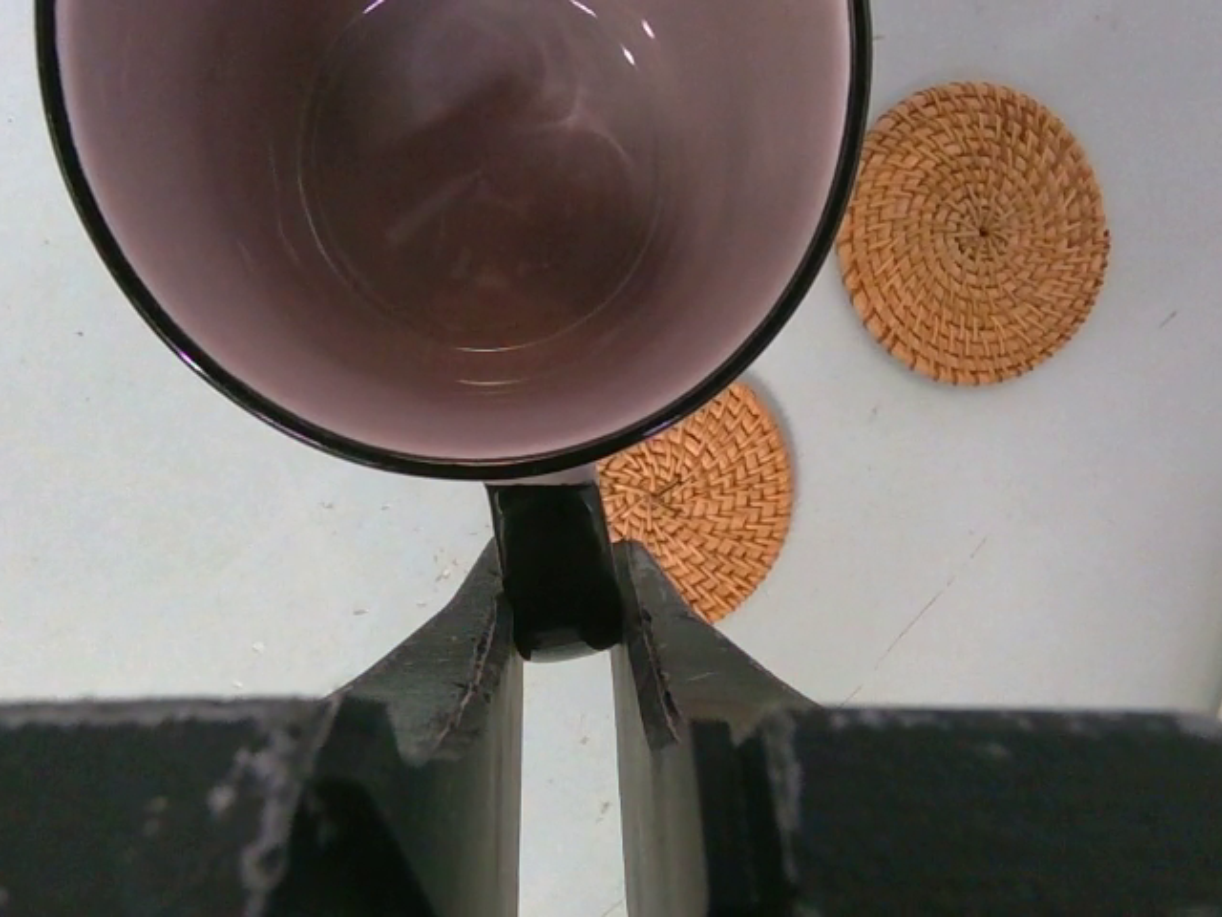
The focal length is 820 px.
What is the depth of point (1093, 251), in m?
0.30
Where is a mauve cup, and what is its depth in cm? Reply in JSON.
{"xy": [459, 214], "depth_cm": 16.2}
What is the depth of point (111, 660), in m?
0.25
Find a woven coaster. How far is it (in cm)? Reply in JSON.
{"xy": [976, 228], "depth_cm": 29.1}
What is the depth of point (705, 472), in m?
0.28
